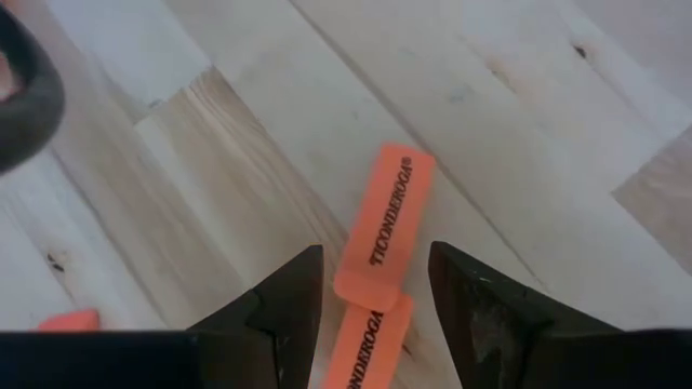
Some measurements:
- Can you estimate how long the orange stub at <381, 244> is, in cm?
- 5.9 centimeters.
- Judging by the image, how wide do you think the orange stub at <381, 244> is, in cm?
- 2.1 centimeters.
